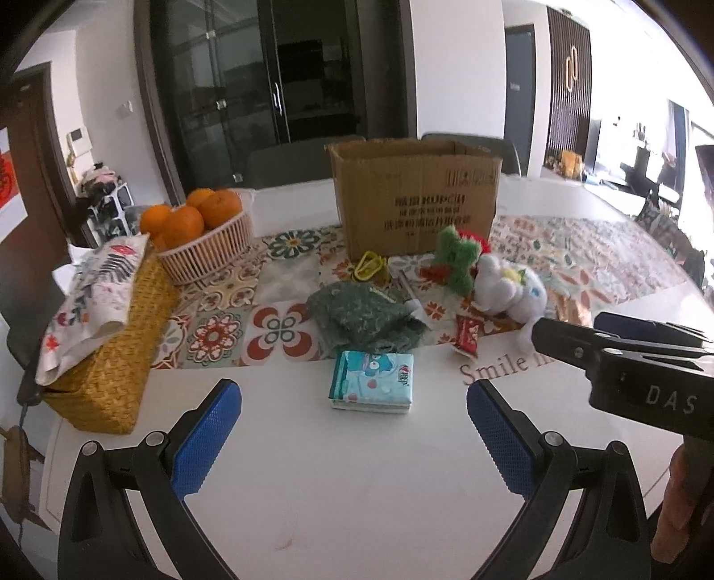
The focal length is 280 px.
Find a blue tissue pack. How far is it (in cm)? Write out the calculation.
Pixel: (375, 383)
Edges: (332, 379), (412, 384)
Size in the image = sqrt((412 - 332)^2 + (384 - 379)^2) = 80 px
True size: about 6.8 cm
Distance from the camera = focal length * true size / size in the image = 280 * 6.8 / 80 = 23.8 cm
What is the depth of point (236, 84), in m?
1.072
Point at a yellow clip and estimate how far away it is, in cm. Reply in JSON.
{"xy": [373, 263], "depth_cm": 36.8}
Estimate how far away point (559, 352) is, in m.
0.100
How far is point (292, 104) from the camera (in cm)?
137.4
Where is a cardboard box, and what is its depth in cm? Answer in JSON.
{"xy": [397, 190], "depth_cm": 32.5}
